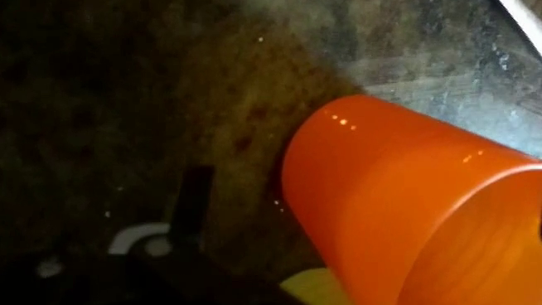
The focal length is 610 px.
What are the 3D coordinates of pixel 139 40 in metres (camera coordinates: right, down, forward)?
(-0.042, -0.036, 0.191)

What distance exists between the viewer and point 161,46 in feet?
0.641

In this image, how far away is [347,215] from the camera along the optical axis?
19.2 centimetres

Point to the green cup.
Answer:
(321,297)

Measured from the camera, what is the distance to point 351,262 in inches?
7.41

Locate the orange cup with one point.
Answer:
[391,198]

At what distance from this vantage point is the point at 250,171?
0.234m

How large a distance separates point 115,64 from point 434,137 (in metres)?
0.103

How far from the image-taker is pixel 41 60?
180mm

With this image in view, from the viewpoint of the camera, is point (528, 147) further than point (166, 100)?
Yes

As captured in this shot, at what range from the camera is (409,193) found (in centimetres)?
17.5

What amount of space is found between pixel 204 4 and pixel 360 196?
7.9 cm

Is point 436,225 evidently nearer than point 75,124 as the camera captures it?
Yes

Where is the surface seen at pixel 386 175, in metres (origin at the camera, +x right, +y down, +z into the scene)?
(0.035, 0.007, 0.186)

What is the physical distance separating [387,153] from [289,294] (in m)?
0.105

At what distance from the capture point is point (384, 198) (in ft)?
0.595

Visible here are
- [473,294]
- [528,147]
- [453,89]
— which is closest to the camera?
[473,294]

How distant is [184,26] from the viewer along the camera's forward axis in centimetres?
19.6

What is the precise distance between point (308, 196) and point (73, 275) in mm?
121
